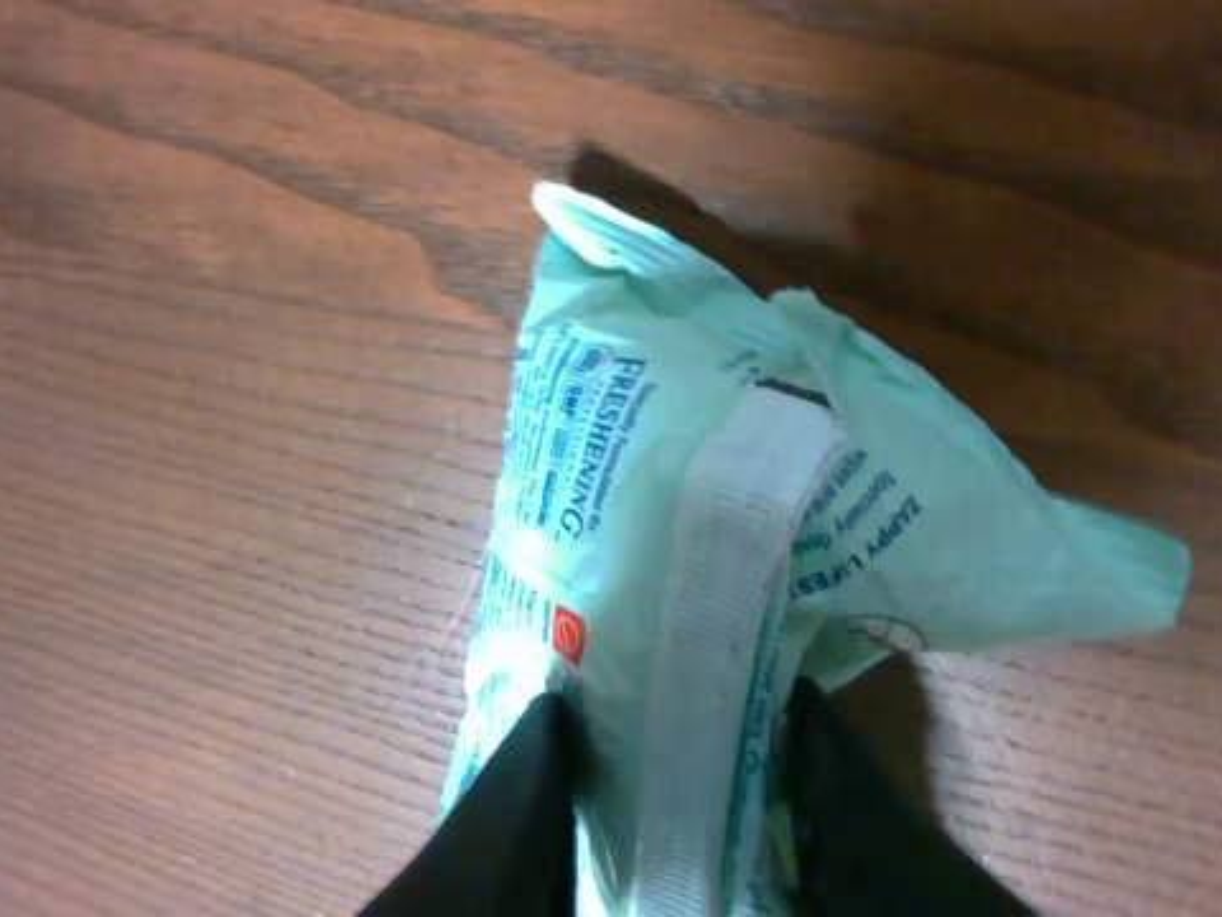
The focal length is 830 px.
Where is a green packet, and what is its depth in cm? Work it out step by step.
Pixel: (945, 559)
Edge pixels: (578, 814), (891, 349)
Size in the image = √((891 - 578)² + (814 - 349)²) = 561 px
Real size ≈ 6.3 cm
Depth = focal length × real size / size in the image = 830 × 6.3 / 561 = 9.3 cm
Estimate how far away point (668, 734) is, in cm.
8.4
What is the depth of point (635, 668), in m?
0.085
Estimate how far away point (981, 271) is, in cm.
10.0
